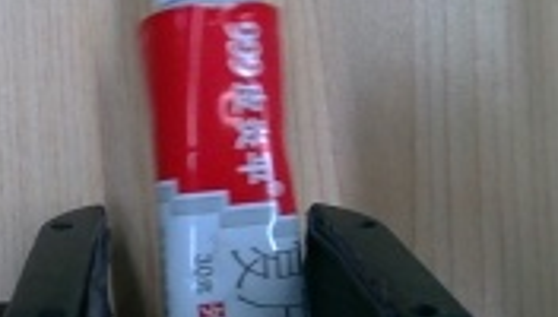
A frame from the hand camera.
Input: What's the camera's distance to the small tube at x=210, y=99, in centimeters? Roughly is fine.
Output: 9 centimeters.
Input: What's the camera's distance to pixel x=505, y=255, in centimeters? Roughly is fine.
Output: 12 centimeters.
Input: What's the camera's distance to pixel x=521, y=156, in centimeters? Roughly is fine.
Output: 13 centimeters.
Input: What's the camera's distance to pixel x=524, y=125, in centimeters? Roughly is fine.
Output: 13 centimeters.
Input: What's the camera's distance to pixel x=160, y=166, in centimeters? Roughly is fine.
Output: 9 centimeters.
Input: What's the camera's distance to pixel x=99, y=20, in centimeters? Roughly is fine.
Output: 11 centimeters.
